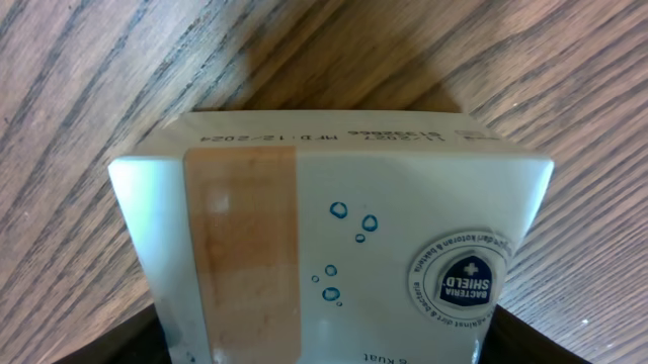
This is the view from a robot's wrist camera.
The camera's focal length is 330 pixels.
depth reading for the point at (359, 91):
3.4 inches
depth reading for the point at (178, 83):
3.3 inches
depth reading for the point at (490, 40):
3.3 inches
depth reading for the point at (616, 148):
3.9 inches
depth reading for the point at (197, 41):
3.1 inches
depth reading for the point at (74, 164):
3.5 inches
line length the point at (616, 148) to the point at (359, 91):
3.2 inches
